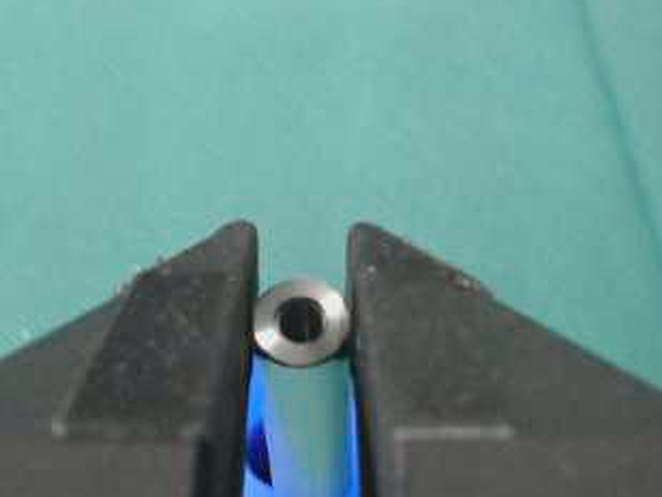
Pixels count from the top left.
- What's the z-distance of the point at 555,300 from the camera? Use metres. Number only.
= 0.280
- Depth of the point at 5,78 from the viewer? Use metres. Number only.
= 0.308
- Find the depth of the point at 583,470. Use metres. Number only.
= 0.092
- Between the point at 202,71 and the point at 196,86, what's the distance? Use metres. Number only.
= 0.004
